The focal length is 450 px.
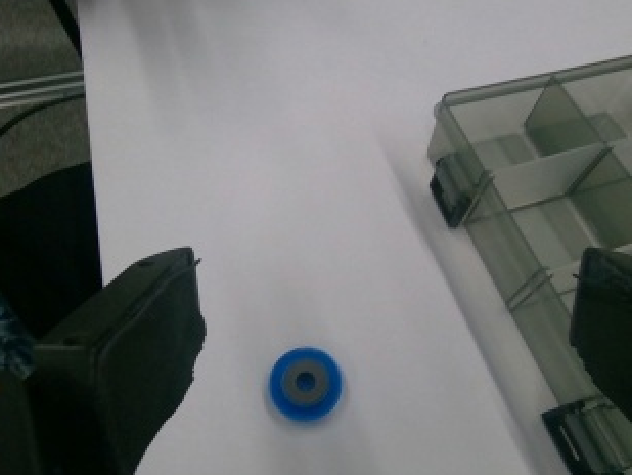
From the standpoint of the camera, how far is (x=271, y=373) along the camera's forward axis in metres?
0.18

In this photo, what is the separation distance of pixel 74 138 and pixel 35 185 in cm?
75.8

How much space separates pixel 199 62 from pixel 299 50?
2.45 inches

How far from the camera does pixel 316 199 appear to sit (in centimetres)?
23.0

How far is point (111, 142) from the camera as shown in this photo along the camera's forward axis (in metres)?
0.25

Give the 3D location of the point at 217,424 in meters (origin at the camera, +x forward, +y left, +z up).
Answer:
(0.178, 0.039, -0.074)

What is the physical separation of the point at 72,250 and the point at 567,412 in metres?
0.31

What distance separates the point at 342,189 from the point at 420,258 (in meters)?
0.05

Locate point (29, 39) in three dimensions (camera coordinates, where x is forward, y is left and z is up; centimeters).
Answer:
(124.3, 76.8, 53.1)

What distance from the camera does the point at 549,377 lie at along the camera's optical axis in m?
0.18

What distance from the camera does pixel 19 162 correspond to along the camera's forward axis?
989 millimetres

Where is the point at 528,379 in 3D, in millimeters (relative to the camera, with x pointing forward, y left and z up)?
(186, -92, -62)

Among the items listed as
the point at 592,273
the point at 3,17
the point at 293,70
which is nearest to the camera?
the point at 592,273

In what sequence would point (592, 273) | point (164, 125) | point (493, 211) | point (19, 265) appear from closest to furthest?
point (592, 273) → point (493, 211) → point (164, 125) → point (19, 265)

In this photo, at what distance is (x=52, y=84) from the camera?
108.1 cm

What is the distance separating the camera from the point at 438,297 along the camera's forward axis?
0.670ft

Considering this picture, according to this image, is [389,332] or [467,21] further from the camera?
[467,21]

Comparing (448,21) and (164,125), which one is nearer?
(164,125)

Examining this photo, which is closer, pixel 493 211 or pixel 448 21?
pixel 493 211

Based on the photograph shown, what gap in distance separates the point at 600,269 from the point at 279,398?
0.432 feet

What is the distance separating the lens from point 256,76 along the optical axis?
0.890ft

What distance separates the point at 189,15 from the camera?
29.7cm

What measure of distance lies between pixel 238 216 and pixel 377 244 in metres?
0.07
